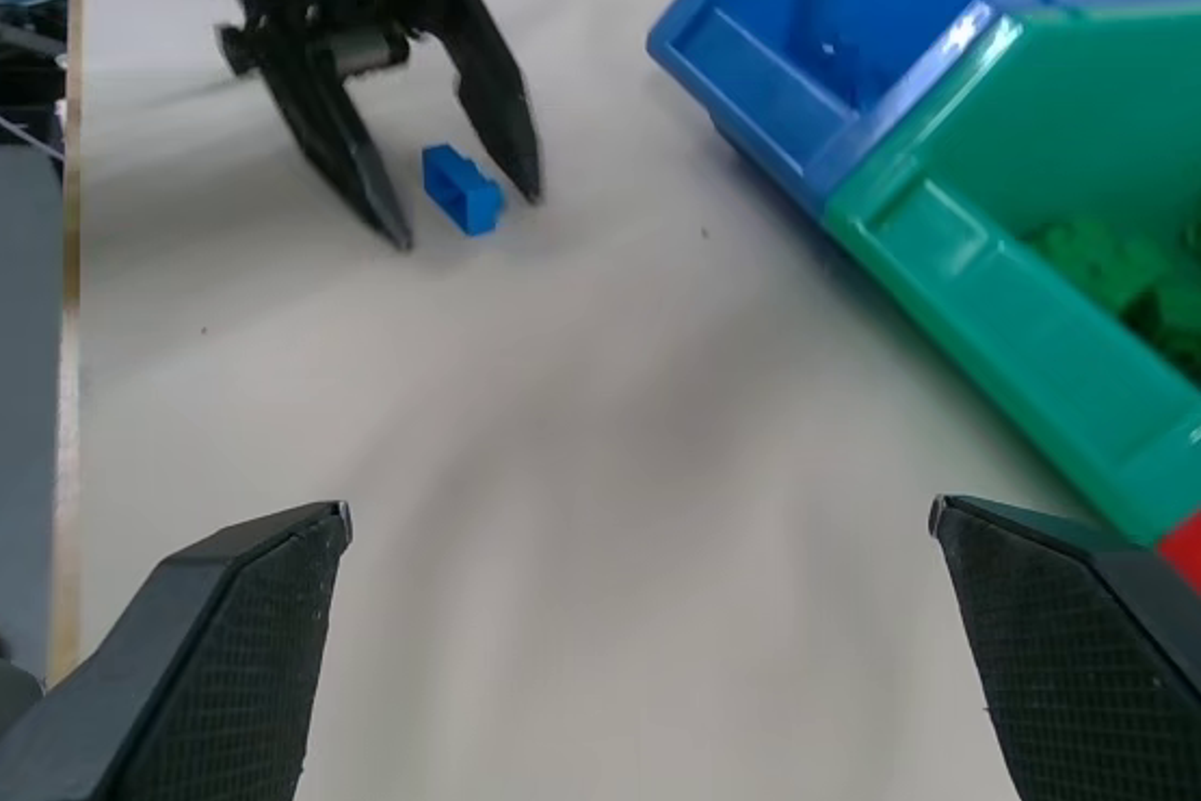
Operator: More than 4 centimetres wide: is that true of the small blue block near (459, 189)? Reply YES or NO.
Robot: NO
Operator: Actual length of the small blue block near (459, 189), please. Answer in centimeters. Round it.
Robot: I'd put the small blue block near (459, 189) at 3 centimetres.
Operator: What's the distance from my viewpoint to the blue bin near (840, 63), in centimeters? Round it.
Robot: 32 centimetres, roughly.
